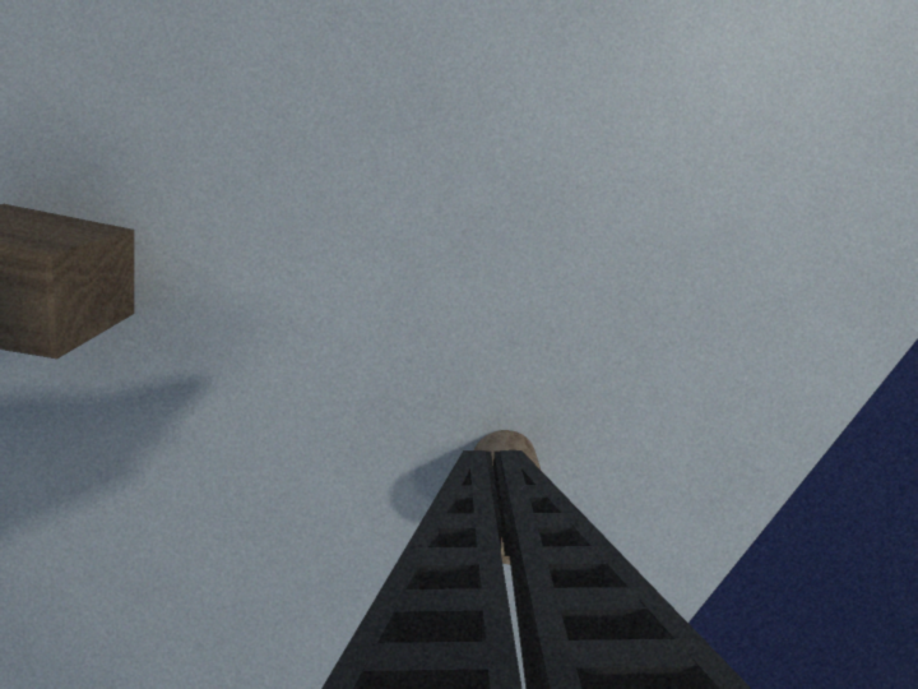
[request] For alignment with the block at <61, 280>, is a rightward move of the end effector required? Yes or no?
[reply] no
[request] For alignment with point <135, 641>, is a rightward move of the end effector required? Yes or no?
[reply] no
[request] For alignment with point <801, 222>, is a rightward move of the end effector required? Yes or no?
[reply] yes
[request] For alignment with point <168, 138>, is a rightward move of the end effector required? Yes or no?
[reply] no
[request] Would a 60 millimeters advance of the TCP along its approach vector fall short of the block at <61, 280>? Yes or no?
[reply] yes
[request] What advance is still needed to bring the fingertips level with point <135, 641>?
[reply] Estimated 159 millimeters.
